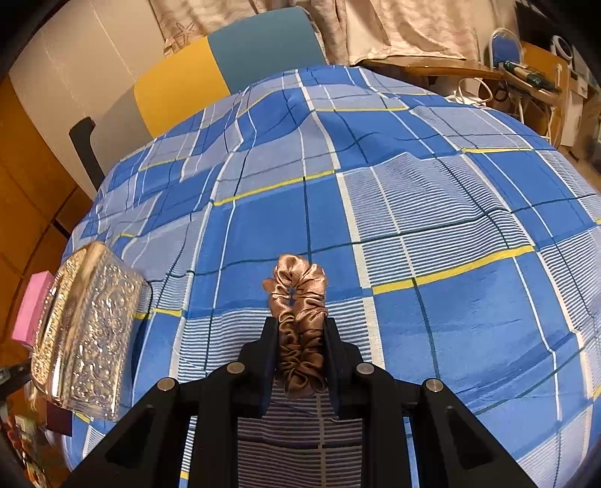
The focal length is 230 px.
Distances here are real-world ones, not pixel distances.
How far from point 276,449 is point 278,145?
0.39 m

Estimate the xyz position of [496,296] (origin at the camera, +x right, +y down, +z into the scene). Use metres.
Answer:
(0.144, 0.025, 0.122)

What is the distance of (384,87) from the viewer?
0.41 meters

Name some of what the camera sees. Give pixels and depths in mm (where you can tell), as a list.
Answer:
- blue plaid cloth [432, 225]: 175 mm
- cluttered side table [432, 64]
- brown satin scrunchie [299, 311]: 114 mm
- ornate silver box [86, 330]

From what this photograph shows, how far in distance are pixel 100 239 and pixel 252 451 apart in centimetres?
57.0

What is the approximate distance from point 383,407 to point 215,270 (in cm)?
20.2

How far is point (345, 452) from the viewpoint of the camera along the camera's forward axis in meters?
0.10

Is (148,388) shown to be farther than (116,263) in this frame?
No

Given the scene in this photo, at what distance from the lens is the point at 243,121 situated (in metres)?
0.43

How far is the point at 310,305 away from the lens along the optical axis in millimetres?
116

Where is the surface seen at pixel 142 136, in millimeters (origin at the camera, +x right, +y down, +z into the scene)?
(-659, -535, 702)

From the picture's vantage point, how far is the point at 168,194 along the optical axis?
375 millimetres

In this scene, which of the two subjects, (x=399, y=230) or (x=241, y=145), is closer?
(x=399, y=230)

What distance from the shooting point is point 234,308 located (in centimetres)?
19.0

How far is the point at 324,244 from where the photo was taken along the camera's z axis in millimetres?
201

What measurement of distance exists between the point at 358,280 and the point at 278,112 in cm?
37.6

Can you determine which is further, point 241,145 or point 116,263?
point 241,145

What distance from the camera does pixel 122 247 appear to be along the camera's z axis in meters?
0.30
